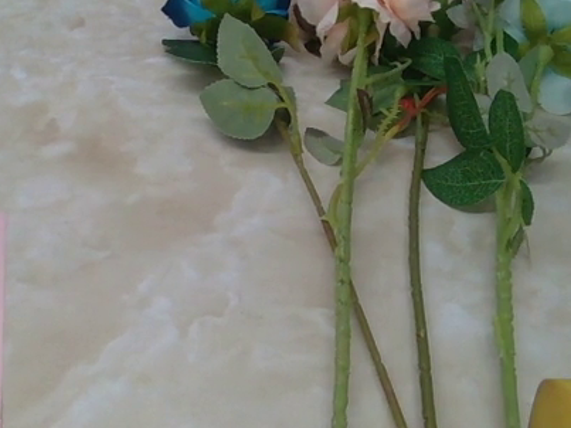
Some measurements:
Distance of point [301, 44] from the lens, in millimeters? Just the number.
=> 350
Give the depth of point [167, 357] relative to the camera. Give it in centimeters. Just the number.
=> 20.0
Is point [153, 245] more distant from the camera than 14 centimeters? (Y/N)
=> Y
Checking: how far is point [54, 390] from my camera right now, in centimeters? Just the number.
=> 18.9
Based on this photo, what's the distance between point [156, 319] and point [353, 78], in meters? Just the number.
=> 0.152
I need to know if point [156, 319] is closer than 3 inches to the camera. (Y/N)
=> N
